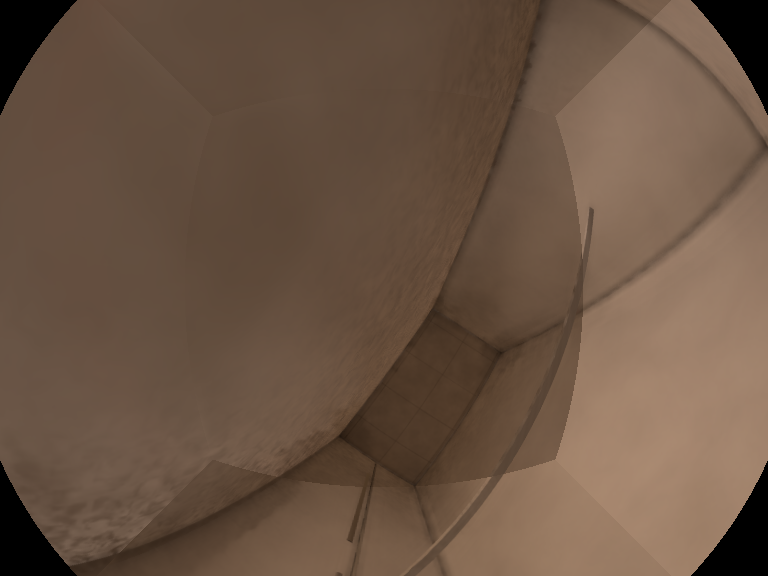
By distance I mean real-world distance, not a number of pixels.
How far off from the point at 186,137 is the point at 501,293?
148.8 cm

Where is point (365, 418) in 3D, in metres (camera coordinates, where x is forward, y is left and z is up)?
(1.756, 0.141, -0.994)

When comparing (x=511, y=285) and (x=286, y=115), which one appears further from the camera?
(x=511, y=285)

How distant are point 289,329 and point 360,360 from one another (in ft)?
1.477

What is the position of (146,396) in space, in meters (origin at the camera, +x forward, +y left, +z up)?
(0.105, 0.159, -0.073)

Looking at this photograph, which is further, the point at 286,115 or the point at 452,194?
the point at 452,194

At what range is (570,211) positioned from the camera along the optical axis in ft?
2.290

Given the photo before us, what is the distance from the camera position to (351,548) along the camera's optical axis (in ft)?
1.546

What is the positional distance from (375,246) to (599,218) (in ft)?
2.726

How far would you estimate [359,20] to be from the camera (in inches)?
3.50

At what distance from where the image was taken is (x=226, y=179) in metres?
0.101

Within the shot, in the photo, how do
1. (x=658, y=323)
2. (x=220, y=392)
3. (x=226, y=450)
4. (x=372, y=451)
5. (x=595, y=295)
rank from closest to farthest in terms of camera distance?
(x=220, y=392), (x=226, y=450), (x=658, y=323), (x=595, y=295), (x=372, y=451)

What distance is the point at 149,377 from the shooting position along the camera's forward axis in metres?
0.105

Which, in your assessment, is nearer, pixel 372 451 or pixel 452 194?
pixel 452 194

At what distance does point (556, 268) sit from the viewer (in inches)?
36.80

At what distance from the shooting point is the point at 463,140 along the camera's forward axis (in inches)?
14.61

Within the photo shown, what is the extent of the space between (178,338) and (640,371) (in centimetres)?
92.6

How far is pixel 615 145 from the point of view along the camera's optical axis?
0.417 meters

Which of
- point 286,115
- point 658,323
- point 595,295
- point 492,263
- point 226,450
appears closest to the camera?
point 286,115

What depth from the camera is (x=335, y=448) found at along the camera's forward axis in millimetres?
1371

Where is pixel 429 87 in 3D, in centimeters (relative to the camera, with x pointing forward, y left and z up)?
(19.4, -4.5, 19.8)

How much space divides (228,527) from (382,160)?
28.56 inches

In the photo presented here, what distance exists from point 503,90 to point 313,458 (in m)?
1.538
